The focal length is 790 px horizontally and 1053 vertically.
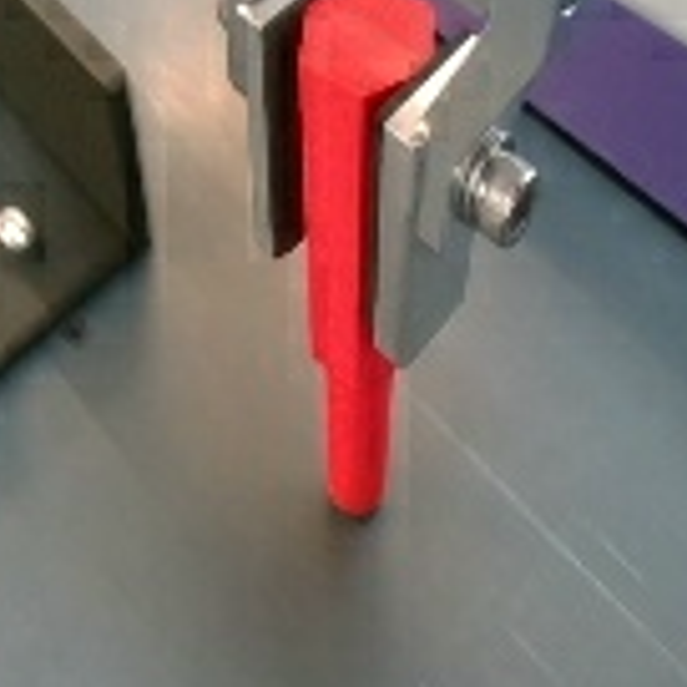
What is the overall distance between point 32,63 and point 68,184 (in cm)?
2.8

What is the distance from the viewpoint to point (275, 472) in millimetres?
205

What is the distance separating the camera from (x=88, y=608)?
185mm

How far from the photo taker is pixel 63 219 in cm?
23.4

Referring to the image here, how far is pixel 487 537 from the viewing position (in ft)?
0.65

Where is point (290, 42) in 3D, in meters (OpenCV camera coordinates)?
(-0.009, -0.037, 0.135)

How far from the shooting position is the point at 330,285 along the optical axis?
0.15m

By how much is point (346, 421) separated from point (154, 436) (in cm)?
5.9

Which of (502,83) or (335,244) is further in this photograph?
(335,244)

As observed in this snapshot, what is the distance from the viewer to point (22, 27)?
22.0 cm

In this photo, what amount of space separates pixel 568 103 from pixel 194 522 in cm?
15.6

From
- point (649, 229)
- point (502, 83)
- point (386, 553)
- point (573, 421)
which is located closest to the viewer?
point (502, 83)

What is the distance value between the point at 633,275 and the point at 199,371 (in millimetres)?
132

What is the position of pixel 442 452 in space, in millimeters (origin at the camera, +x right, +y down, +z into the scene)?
(26, 22, 211)

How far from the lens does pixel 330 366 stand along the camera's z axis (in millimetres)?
169

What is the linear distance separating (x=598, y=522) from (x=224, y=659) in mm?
98

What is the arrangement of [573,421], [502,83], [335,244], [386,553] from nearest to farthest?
1. [502,83]
2. [335,244]
3. [386,553]
4. [573,421]

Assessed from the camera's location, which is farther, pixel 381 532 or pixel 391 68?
pixel 381 532

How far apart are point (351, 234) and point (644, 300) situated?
134 mm

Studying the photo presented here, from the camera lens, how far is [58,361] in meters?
0.22

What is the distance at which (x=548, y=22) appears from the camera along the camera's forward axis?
98 millimetres

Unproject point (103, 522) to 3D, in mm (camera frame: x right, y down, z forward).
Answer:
(-61, 34, 196)

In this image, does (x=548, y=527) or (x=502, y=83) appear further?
(x=548, y=527)
